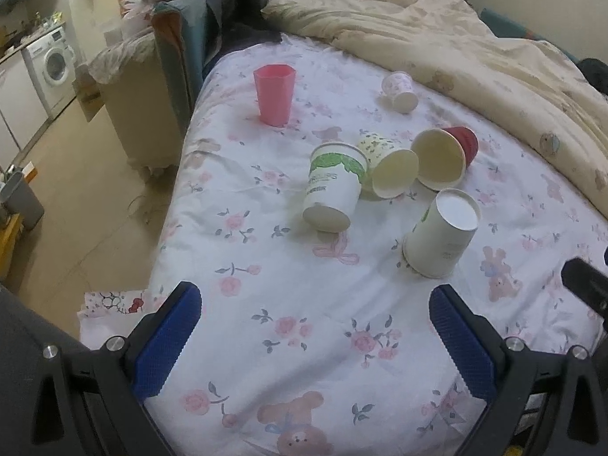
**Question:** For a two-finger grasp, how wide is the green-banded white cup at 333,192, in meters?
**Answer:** For the green-banded white cup at 333,192, the width is 0.057m.

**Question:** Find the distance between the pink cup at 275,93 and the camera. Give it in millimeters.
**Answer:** In this image, the depth of the pink cup at 275,93 is roughly 401mm.

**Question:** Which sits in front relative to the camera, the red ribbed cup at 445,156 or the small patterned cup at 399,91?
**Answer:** Between the small patterned cup at 399,91 and the red ribbed cup at 445,156, the nearer to the camera turns out to be the red ribbed cup.

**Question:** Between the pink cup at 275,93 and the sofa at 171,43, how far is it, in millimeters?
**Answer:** Measured in 3D, the distance from the sofa at 171,43 to the pink cup at 275,93 is 269mm.

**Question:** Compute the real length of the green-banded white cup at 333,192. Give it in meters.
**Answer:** Judging from the image, the green-banded white cup at 333,192 is about 0.101m long.

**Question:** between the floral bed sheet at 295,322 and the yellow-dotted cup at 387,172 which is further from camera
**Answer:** Of the floral bed sheet at 295,322 and the yellow-dotted cup at 387,172, the one with the larger depth is the yellow-dotted cup.

